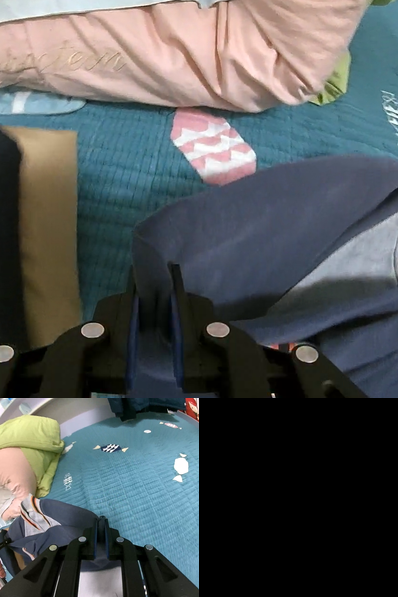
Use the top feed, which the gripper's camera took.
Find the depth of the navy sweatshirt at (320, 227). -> 0.151 m
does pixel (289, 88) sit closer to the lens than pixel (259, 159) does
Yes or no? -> yes
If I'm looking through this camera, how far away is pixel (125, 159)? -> 0.265 m
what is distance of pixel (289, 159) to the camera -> 0.283 m
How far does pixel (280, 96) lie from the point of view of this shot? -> 0.231 m
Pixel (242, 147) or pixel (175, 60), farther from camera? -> pixel (242, 147)
